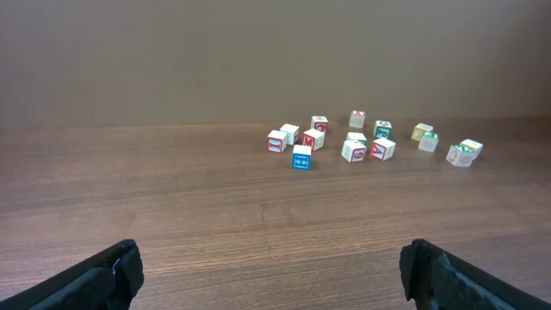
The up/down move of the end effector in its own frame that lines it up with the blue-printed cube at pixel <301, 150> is 12.6 cm down.
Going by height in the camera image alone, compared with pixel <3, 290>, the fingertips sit higher.
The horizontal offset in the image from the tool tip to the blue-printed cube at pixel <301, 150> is 4.2 cm to the right.
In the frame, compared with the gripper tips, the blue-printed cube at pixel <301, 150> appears higher.
